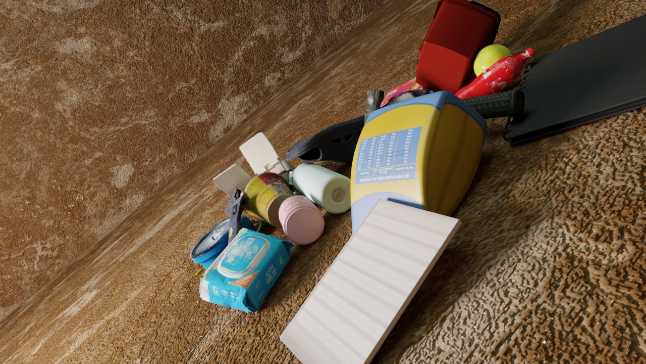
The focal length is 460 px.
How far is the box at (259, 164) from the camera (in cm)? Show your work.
Edges: (220, 188), (271, 144)
Real size parallel to the image plane ~ 14.6 cm
Size in pixels = sqrt((271 - 220)**2 + (188 - 144)**2) = 67 px
Distance from the camera = focal length * real size / size in pixels = 460 * 14.6 / 67 = 100.2 cm
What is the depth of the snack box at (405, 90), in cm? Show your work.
Edges: (379, 106), (428, 91)
Real size parallel to the image plane ~ 11.7 cm
Size in pixels = sqrt((428 - 379)**2 + (106 - 91)**2) = 51 px
Distance from the camera = focal length * real size / size in pixels = 460 * 11.7 / 51 = 105.5 cm
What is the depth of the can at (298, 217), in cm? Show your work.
Edges: (301, 195), (301, 245)
Real size parallel to the image plane ~ 8.3 cm
Size in pixels = 245 - 195 = 50 px
Distance from the camera = focal length * real size / size in pixels = 460 * 8.3 / 50 = 76.4 cm
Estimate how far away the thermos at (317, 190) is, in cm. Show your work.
Edges: (290, 175), (350, 199)
Real size parallel to the image plane ~ 11.8 cm
Size in pixels = sqrt((350 - 290)**2 + (199 - 175)**2) = 65 px
Distance from the camera = focal length * real size / size in pixels = 460 * 11.8 / 65 = 83.5 cm
